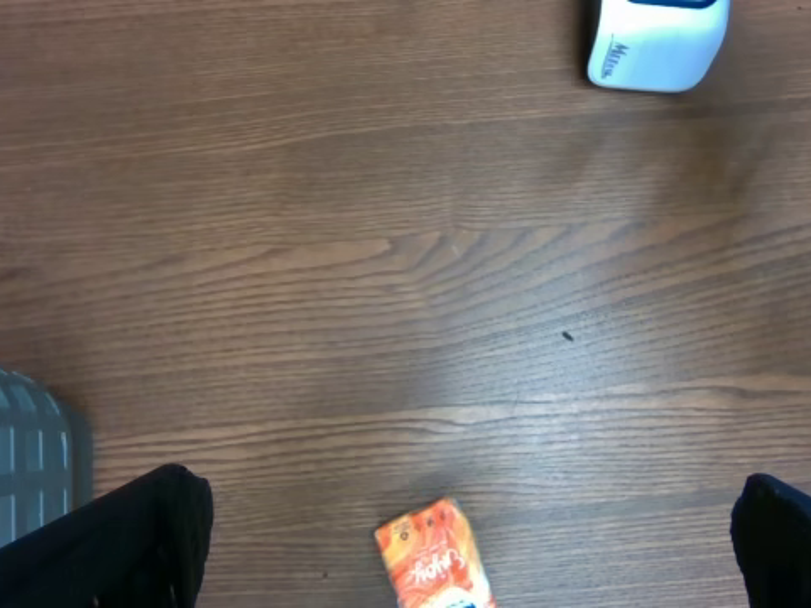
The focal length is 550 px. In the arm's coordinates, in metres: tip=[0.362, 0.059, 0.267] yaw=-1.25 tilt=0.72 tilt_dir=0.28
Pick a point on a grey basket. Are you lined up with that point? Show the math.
Grey basket: at (7, 441)
Spot straight below the gripper: (451, 465)
Gap right in the image ≈ -0.213 m
Gap up in the image ≈ 0.011 m
Image right, in the arm's axes = (cos(yaw), sin(yaw)) = (cos(-1.25), sin(-1.25)) = (0.315, -0.949)
Image up, in the arm's axes = (-sin(yaw), cos(yaw)) = (0.949, 0.315)
Move = gap right × image right + gap up × image up = -0.213 × (0.315, -0.949) + 0.011 × (0.949, 0.315) = (-0.057, 0.206) m
Target = tip + move = (0.362, 0.059) + (-0.057, 0.206) = (0.305, 0.265) m
Length of the move = √((-0.057)² + 0.206²) = 0.214 m
Lined up (within 0.02 m)? 0.214 ≥ 0.02, so no
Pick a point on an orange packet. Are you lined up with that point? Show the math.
Orange packet: at (426, 539)
Spot straight below the gripper: (451, 465)
Gap right in the image ≈ -0.014 m
Gap up in the image ≈ -0.042 m
Image right, in the arm's axes = (cos(yaw), sin(yaw)) = (cos(-1.25), sin(-1.25)) = (0.315, -0.949)
Image up, in the arm's axes = (-sin(yaw), cos(yaw)) = (0.949, 0.315)
Move = gap right × image right + gap up × image up = -0.014 × (0.315, -0.949) + (-0.042) × (0.949, 0.315) = (-0.044, 0.000) m
Target = tip + move = (0.362, 0.059) + (-0.044, 0.000) = (0.318, 0.059) m
Length of the move = √((-0.044)² + 0.000²) = 0.044 m
Lined up (within 0.02 m)? 0.044 ≥ 0.02, so no
